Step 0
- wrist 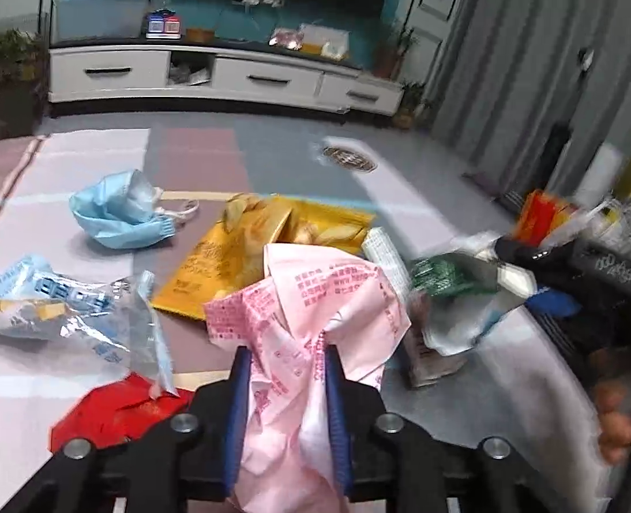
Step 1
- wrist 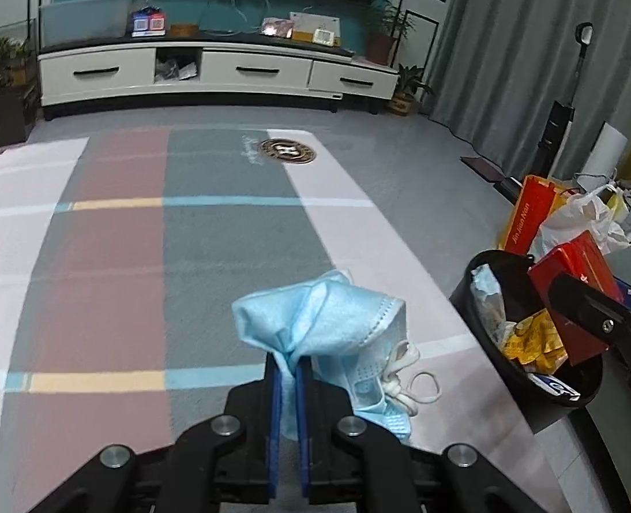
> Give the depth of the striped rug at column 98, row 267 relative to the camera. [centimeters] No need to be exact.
26cm.
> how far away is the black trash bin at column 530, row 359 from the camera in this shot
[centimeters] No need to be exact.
35cm.
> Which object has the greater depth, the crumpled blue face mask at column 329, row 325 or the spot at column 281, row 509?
The spot at column 281, row 509.
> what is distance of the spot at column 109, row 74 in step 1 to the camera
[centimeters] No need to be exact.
136cm.
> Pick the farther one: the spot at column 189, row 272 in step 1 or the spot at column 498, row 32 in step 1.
The spot at column 498, row 32 in step 1.
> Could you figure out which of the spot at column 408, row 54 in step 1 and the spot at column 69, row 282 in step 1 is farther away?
The spot at column 408, row 54 in step 1.
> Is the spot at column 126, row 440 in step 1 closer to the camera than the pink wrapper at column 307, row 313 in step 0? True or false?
False.
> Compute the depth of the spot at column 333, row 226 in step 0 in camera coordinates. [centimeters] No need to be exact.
26cm.
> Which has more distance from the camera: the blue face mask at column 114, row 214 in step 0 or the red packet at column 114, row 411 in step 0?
The blue face mask.
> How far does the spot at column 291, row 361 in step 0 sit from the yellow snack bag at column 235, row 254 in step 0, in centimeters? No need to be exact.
13cm.
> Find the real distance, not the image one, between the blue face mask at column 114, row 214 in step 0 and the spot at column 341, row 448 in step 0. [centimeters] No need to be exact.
25cm.
